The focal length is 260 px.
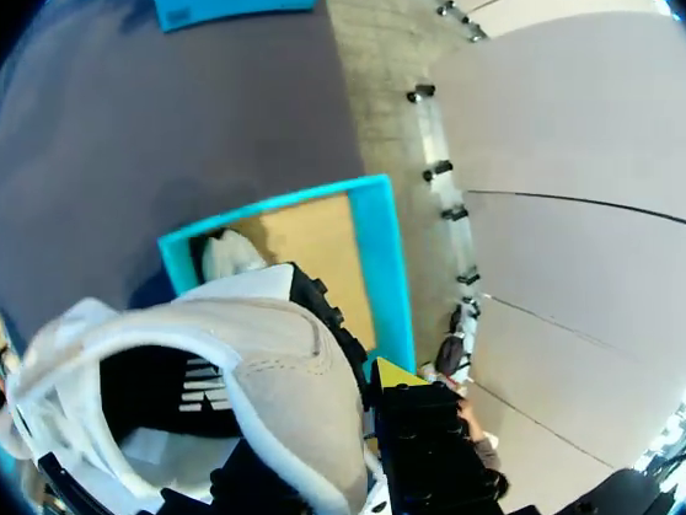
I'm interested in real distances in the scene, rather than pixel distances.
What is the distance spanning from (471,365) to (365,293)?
2.008 metres

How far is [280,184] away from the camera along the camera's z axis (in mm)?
421

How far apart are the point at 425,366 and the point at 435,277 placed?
0.734m

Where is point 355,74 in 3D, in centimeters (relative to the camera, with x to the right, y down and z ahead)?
(5.8, -100.5, 116.1)

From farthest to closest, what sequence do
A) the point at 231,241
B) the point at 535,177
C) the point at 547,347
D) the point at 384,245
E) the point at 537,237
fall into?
the point at 547,347 → the point at 537,237 → the point at 535,177 → the point at 384,245 → the point at 231,241

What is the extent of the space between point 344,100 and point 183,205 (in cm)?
34.6

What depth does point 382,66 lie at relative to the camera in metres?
1.207

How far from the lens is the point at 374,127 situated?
1.272 m

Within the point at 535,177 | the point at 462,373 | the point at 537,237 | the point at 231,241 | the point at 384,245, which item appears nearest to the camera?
the point at 231,241

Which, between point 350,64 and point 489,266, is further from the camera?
point 489,266

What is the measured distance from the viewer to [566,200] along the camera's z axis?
2.665 feet

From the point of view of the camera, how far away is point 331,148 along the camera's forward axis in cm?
44.2

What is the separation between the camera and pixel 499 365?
1.620m

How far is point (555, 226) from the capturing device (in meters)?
0.935

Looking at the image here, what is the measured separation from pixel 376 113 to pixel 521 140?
77.4cm

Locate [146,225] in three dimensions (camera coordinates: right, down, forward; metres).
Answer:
(-0.326, -0.055, 0.337)

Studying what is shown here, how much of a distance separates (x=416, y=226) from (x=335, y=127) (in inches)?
46.06

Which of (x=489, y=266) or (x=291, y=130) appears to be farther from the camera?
(x=489, y=266)

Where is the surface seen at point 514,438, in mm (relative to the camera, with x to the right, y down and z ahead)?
(1296, 1382, 1286)

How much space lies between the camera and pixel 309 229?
44.8cm

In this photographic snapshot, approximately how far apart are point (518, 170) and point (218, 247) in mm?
1277

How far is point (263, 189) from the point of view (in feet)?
1.348

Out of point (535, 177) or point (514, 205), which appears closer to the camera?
point (535, 177)
